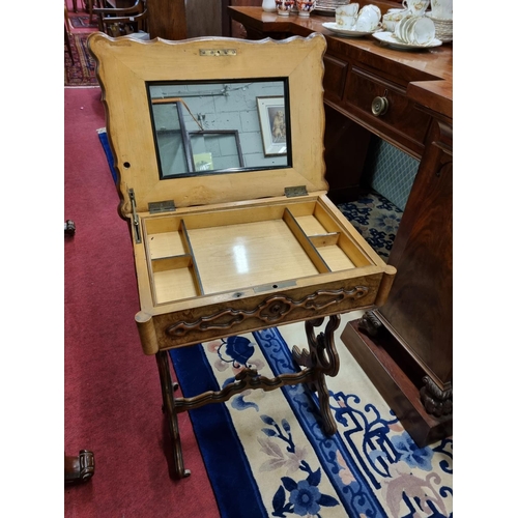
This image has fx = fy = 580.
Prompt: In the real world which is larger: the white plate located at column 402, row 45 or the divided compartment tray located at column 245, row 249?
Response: In real life, the divided compartment tray.

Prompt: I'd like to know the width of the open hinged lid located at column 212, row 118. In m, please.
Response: Something like 0.53m.

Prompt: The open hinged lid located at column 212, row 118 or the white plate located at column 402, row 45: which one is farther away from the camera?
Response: The farther one is the white plate.

